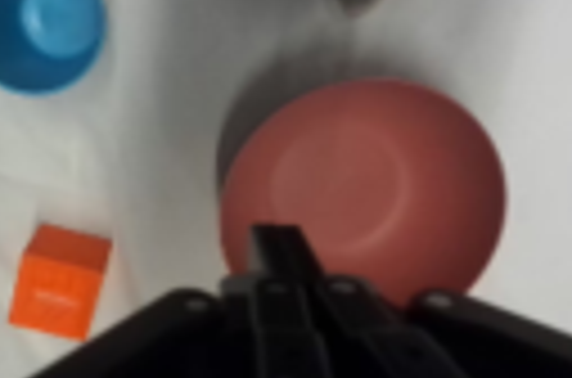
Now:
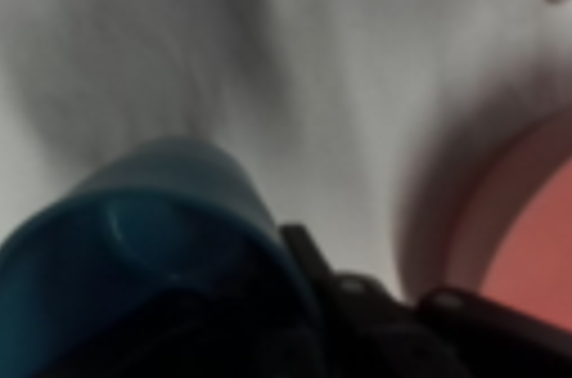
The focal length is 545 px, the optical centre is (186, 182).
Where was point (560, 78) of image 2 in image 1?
[352, 70]
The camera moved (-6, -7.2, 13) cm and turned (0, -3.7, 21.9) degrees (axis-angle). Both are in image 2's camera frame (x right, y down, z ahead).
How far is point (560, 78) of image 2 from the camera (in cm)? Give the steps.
Match in image 1: (352, 70)
Lens distortion: small
With the camera's turn undone = (352, 70) rotated by (0, 3.7, -21.9) degrees = (335, 6)
Disparity in x = 335 - 560 = -225 px
Pixels from centre = 335 - 186 = 149 px
Depth = (focal length · move right - pixels from centre · move ahead) / disparity = (545 · (-6) - 149 · 13) / (-225) = (-3270 - 1937) / (-225) = -5207 / (-225) = 23.1 cm
